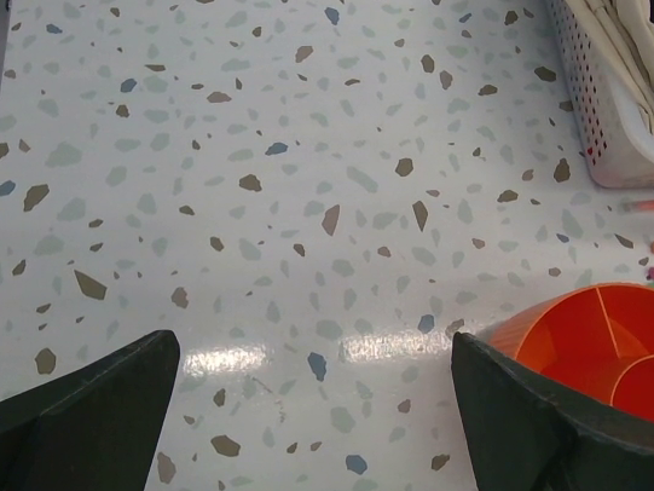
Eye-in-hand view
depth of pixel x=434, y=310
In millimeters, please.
Approx. 364 mm
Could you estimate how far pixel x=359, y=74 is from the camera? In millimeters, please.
Approx. 436 mm
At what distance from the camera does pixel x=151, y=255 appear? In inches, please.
Approx. 15 in
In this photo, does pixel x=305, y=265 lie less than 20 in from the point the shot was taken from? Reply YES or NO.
YES
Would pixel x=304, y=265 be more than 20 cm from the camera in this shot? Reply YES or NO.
YES
